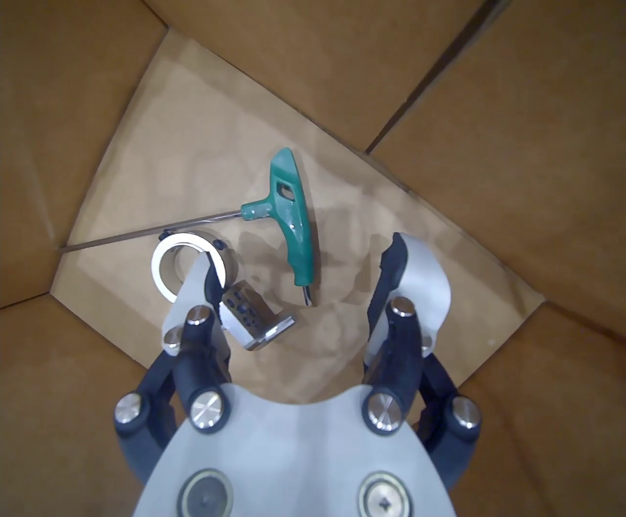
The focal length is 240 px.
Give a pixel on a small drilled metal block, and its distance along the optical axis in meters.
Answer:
(249, 317), 0.145 meters

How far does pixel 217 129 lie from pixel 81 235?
0.127 m

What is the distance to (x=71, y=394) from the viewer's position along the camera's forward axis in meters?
0.129

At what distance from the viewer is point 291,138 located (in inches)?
5.36

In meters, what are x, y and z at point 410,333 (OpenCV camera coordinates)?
(0.034, 0.028, 0.073)

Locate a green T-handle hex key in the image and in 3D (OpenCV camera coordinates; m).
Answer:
(291, 215), at (-0.008, -0.017, 0.129)

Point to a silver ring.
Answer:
(166, 259)

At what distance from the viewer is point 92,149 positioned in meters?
0.137

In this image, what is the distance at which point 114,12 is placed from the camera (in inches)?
3.76

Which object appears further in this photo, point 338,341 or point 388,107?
point 338,341

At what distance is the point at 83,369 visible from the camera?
145mm

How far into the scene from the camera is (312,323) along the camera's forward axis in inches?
6.14

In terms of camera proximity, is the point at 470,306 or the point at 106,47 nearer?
the point at 106,47

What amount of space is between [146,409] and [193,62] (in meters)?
0.173

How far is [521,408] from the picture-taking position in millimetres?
115

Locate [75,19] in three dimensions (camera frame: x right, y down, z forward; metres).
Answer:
(-0.098, -0.097, 0.085)

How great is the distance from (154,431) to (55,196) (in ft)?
0.514

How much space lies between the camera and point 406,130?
0.271 ft

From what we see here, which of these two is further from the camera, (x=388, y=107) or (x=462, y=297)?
(x=462, y=297)

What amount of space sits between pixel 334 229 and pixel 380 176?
0.134 feet
